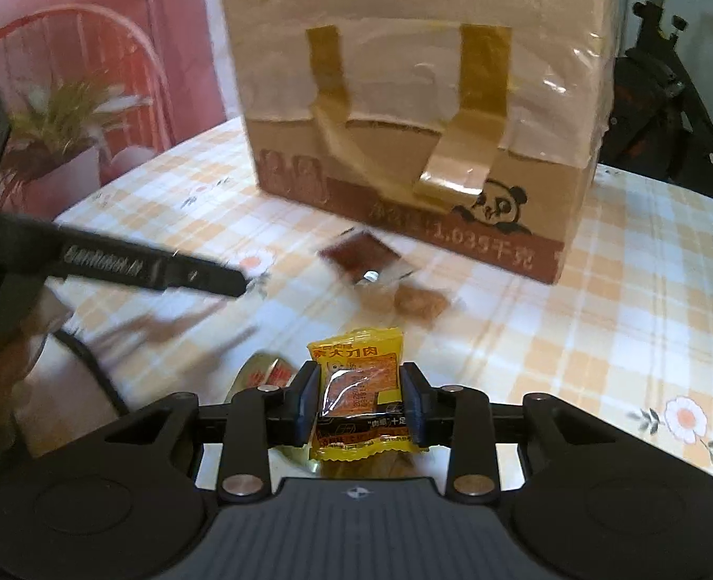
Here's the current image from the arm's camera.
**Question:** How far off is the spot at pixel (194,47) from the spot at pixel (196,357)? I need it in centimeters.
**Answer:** 57.3 centimetres

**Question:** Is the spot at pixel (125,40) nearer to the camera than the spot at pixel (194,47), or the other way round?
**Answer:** The spot at pixel (125,40)

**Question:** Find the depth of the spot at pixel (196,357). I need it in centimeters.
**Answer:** 22.2 centimetres

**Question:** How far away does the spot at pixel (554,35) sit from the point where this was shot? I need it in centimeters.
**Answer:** 14.1 centimetres

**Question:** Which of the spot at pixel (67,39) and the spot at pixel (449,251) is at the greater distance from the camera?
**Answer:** The spot at pixel (67,39)

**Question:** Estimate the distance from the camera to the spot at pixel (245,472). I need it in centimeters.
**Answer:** 6.1 centimetres

